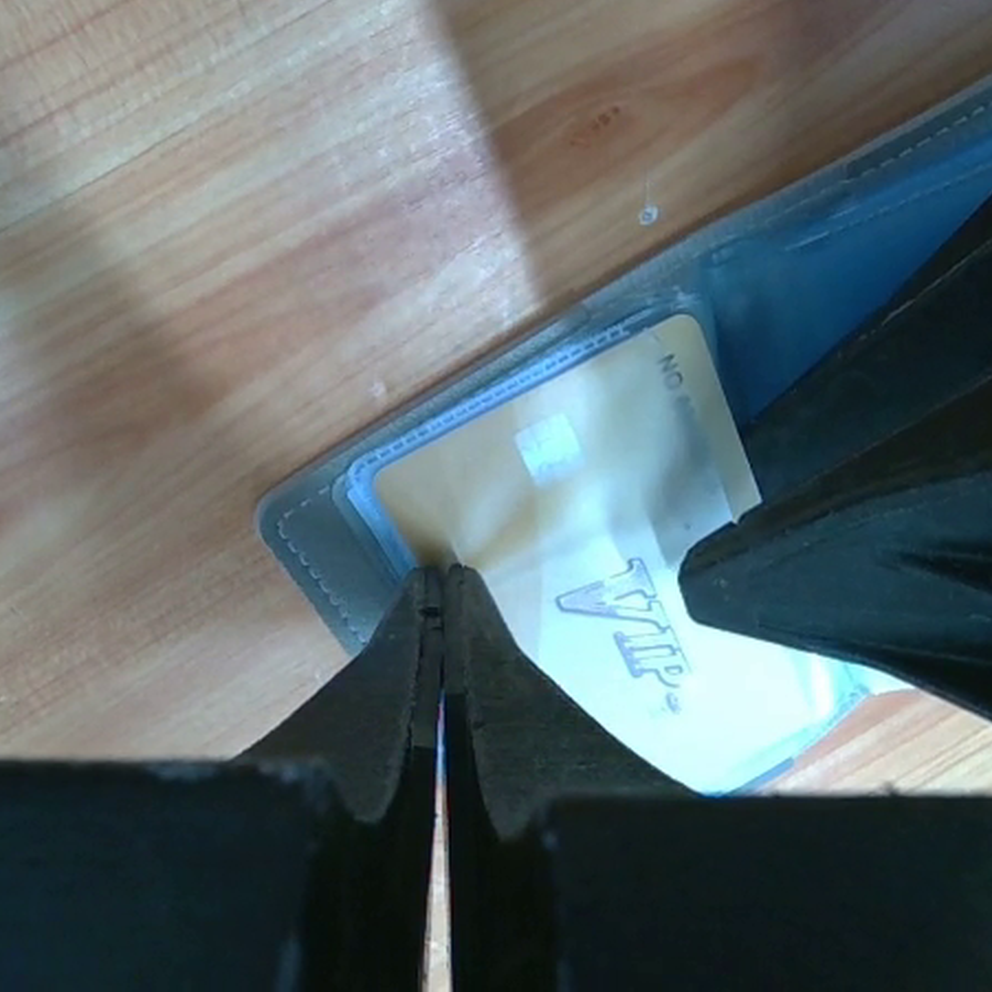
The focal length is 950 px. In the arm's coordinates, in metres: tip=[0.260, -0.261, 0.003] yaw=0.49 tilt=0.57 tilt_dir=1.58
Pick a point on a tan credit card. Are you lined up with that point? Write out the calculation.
Tan credit card: at (566, 496)
Going straight down, the gripper lands at: (434, 572)
Offset right in the picture ≈ 0.019 m
Offset up in the picture ≈ 0.014 m
Picture right, in the arm's axes = (cos(yaw), sin(yaw)) = (cos(0.49), sin(0.49)) = (0.882, 0.471)
Picture up, in the arm's axes = (-sin(yaw), cos(yaw)) = (-0.471, 0.882)
Move = offset right × picture right + offset up × picture up = 0.019 × (0.882, 0.471) + 0.014 × (-0.471, 0.882) = (0.010, 0.021) m
Target = tip + move = (0.260, -0.261) + (0.010, 0.021) = (0.270, -0.240) m
Distance to move = √(0.010² + 0.021²) = 0.023 m
Lined up (within 0.02 m)? 0.023 ≥ 0.02, so no
